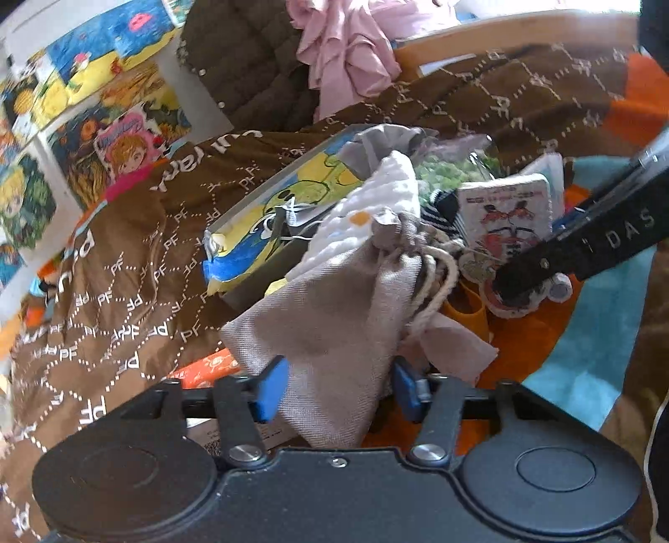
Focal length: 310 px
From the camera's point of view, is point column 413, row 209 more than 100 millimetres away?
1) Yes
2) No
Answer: 1
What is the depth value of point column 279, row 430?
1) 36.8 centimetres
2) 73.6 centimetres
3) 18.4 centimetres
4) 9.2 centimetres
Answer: 3
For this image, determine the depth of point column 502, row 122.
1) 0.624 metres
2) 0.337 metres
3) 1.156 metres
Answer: 2
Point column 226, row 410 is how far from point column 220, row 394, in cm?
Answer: 1.1 centimetres
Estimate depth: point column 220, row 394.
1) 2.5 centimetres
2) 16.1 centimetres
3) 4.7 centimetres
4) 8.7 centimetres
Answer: 4
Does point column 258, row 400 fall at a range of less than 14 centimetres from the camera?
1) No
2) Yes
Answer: 2
